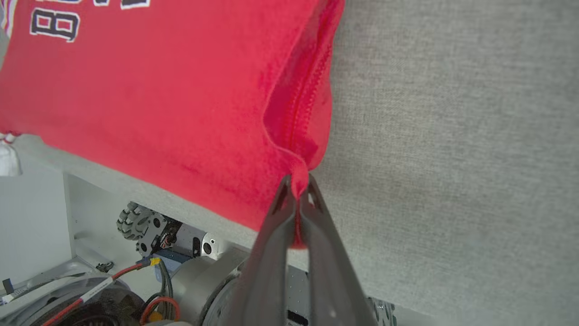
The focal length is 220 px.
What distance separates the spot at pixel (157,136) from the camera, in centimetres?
16.7 centimetres

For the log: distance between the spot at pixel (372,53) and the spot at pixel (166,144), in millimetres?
152 millimetres

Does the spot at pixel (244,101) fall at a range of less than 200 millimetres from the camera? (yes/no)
yes

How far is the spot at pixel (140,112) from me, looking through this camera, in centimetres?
16.8 centimetres

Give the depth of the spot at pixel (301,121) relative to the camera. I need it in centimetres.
11.9 centimetres

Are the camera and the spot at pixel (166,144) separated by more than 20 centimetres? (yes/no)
no

